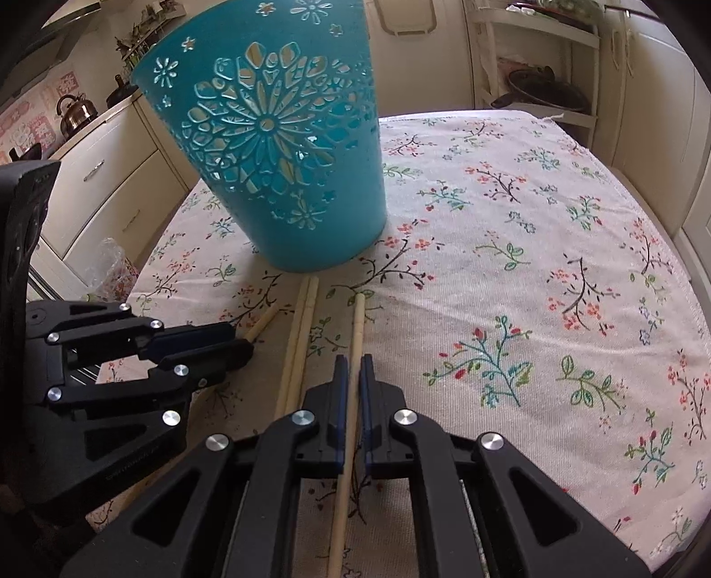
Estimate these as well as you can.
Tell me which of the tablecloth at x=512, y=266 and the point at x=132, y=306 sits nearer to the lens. The nearer one is the tablecloth at x=512, y=266.
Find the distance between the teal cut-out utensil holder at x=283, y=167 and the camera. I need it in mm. 116 millimetres, roughly.
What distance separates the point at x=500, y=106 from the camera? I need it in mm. 509 millimetres, roughly.
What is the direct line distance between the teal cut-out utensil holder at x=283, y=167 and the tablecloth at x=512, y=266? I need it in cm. approx 13.5 centimetres
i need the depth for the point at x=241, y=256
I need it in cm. The point at x=241, y=256 sits about 20.6 centimetres away.
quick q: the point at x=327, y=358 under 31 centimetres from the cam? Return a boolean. true
